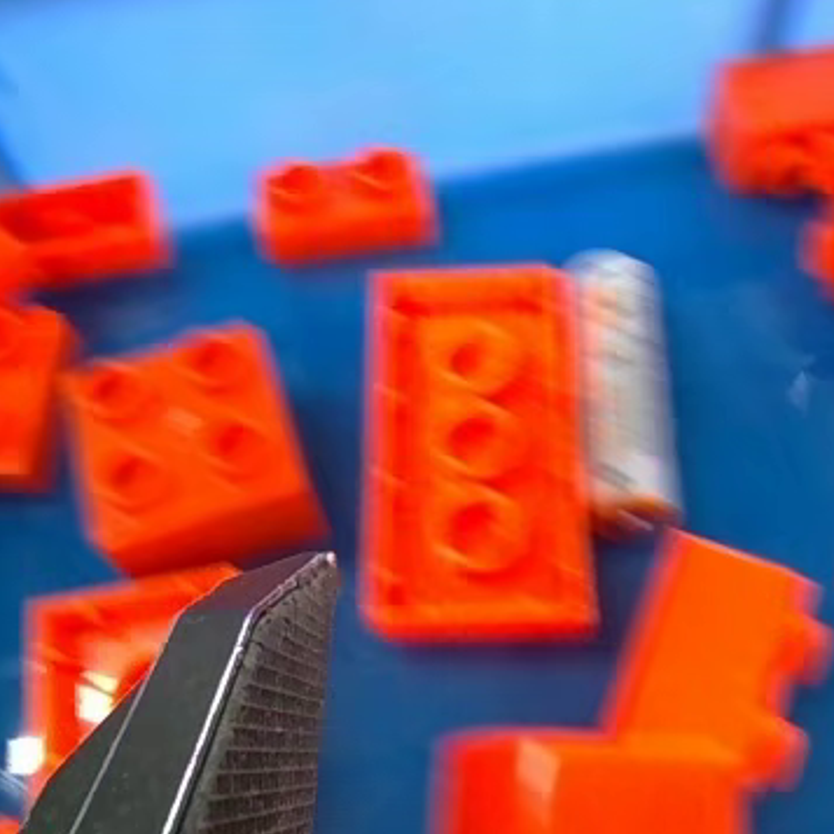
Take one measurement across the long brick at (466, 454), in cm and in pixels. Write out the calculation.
Real span ≈ 3.5 cm
Edge pixels: (365, 454), (582, 454)
Span in the image = 582 - 365 = 217 px
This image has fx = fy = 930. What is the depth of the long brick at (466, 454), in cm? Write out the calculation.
Distance from the camera = focal length * real span / span in the image = 930 * 3.5 / 217 = 15.0 cm
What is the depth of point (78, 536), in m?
0.159
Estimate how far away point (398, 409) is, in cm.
15.2
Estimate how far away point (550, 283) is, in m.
0.161
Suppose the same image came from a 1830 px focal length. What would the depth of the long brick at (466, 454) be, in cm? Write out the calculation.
Distance from the camera = focal length * real span / span in the image = 1830 * 3.5 / 217 = 29.5 cm
